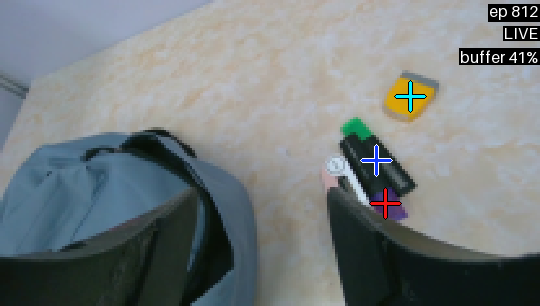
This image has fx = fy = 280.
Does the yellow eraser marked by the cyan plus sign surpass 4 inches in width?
no
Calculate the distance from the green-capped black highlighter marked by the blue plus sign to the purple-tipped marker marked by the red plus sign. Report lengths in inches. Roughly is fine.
2
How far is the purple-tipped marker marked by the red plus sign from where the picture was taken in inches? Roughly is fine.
11
